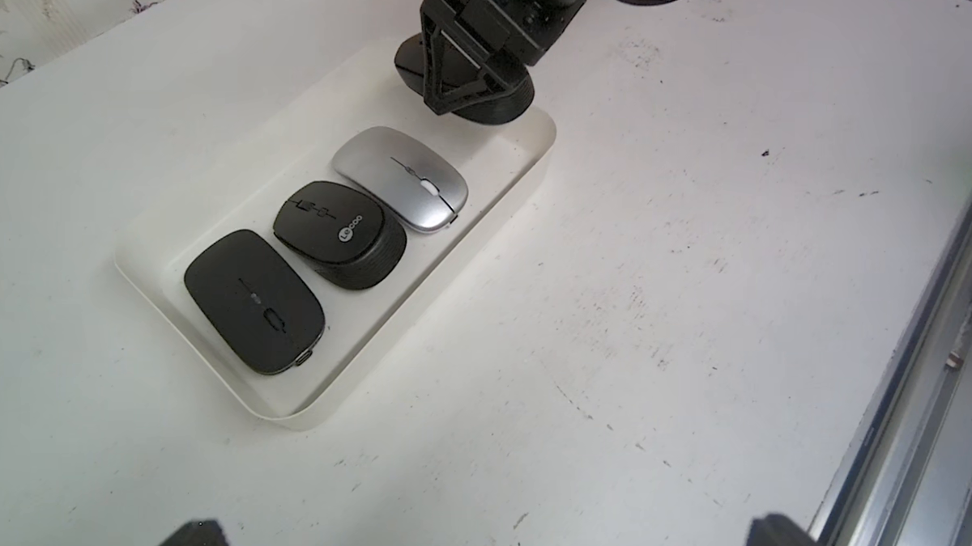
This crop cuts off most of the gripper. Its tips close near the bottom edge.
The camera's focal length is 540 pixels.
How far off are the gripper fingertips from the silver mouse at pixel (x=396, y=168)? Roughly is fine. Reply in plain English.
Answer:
Measured from the fingertips, the silver mouse at pixel (x=396, y=168) is 36cm away.
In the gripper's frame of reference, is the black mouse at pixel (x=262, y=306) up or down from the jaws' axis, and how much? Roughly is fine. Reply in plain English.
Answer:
The up/down offset of the black mouse at pixel (x=262, y=306) from the tool axis, in gripper coordinates, is 10cm down.
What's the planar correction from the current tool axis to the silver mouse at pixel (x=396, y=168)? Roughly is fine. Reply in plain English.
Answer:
The sideways and vertical offset from the gripper's axis to the silver mouse at pixel (x=396, y=168) is 7cm to the left and 6cm down.
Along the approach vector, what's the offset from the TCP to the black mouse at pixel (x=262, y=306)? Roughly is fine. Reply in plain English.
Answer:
Moving straight along its axis, the tool tip reaches the level of the black mouse at pixel (x=262, y=306) after 22cm.
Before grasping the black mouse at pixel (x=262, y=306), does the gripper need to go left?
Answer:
Yes.
